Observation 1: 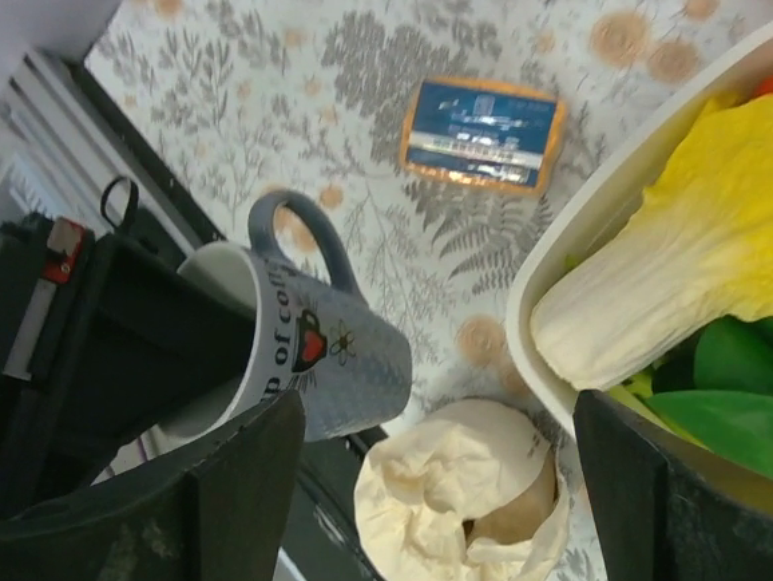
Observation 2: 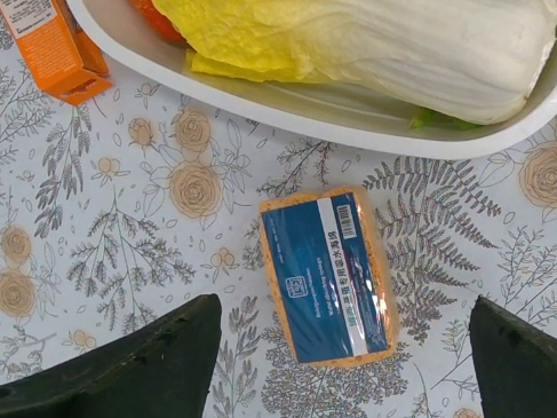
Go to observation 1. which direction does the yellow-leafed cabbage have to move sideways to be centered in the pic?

Left.

